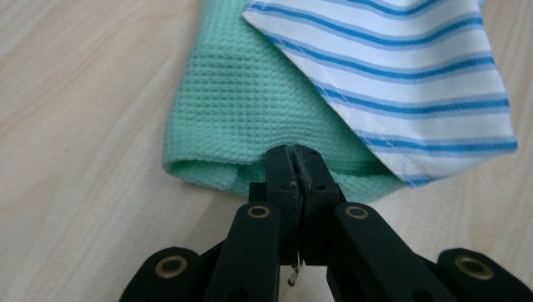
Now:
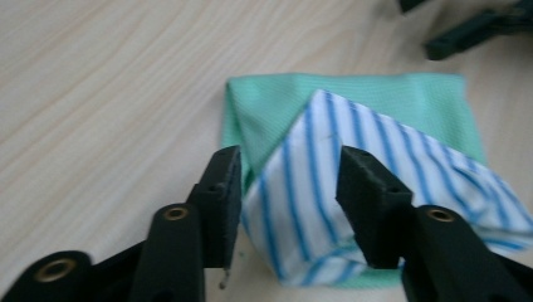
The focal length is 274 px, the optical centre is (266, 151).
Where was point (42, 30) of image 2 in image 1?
out of view
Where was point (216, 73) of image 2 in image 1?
out of view
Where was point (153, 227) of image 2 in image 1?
on the gripper
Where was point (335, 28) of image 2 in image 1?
out of view
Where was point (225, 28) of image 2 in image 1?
out of view
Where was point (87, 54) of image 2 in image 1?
out of view
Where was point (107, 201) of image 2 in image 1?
out of view
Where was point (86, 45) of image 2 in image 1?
out of view
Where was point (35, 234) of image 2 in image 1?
out of view
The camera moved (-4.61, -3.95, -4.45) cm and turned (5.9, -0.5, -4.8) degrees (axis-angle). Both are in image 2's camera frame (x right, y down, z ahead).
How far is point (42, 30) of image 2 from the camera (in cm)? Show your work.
Same point in image 1: out of view, so can't triangulate
Depth by eye ≈ 19.4 cm
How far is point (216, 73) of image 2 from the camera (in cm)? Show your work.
Same point in image 1: out of view, so can't triangulate
Depth by eye ≈ 19.5 cm
